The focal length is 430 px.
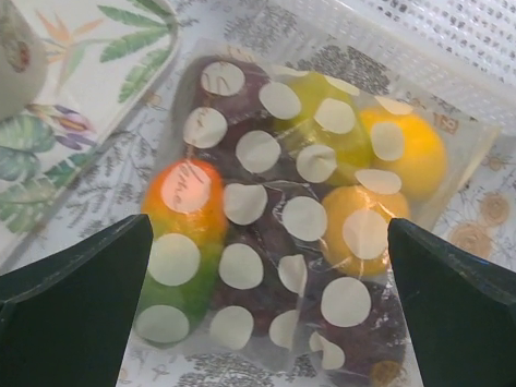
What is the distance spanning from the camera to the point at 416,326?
121 millimetres

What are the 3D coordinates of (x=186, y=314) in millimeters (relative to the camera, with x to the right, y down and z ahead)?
(-41, 69, 247)

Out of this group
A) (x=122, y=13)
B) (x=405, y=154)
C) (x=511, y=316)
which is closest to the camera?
(x=511, y=316)

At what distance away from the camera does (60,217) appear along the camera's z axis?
34.7 cm

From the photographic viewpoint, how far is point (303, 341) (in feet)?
0.867

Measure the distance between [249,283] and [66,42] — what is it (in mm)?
264

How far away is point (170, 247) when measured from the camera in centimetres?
24.5

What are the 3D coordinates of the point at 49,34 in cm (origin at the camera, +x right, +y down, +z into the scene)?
(-17.8, -13.6, 36.4)

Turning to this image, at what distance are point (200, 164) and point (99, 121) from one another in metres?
0.143

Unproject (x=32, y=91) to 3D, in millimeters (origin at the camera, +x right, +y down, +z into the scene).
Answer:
(-181, -83, 345)

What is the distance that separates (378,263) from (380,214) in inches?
1.16

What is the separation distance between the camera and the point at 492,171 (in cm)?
38.0

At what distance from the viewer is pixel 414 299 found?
122 mm

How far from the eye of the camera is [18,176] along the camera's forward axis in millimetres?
343

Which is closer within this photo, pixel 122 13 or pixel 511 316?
pixel 511 316

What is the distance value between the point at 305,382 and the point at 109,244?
0.895 ft

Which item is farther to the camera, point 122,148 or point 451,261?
point 122,148

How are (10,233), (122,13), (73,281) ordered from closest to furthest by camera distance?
(73,281) < (10,233) < (122,13)

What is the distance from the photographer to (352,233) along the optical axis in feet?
0.837

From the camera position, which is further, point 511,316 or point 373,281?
point 373,281

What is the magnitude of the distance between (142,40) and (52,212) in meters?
0.164

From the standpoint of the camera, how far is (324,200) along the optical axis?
0.867ft

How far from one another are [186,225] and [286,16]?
0.790 ft
